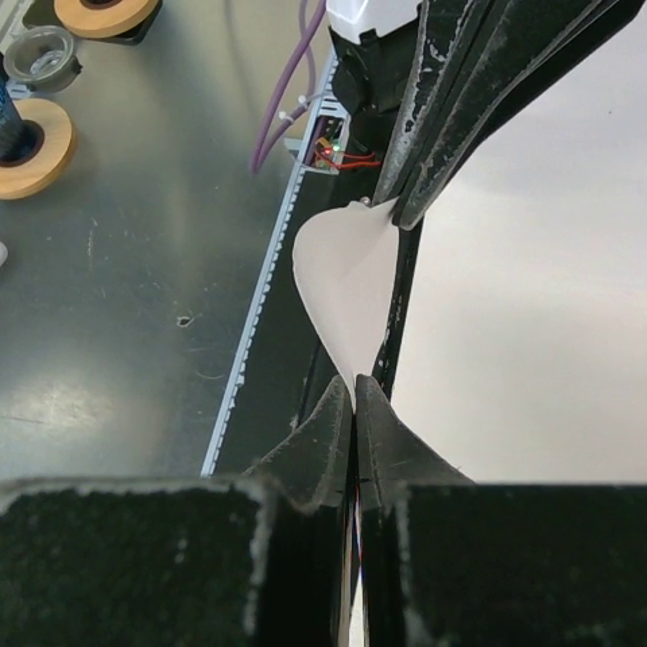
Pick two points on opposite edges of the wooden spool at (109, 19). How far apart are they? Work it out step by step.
Actual size ≈ 9.5 cm
Opposite edges: (59, 19), (144, 19)
Size in pixels = 144 − 59 = 85 px
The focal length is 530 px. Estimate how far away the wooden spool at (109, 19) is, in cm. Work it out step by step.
Depth = focal length × actual size ÷ size in pixels = 530 × 9.5 ÷ 85 = 59.2 cm
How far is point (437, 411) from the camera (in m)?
0.435
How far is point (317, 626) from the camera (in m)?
0.059
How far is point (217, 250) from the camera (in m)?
0.504
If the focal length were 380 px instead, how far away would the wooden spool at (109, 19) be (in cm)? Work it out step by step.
Depth = focal length × actual size ÷ size in pixels = 380 × 9.5 ÷ 85 = 42.5 cm
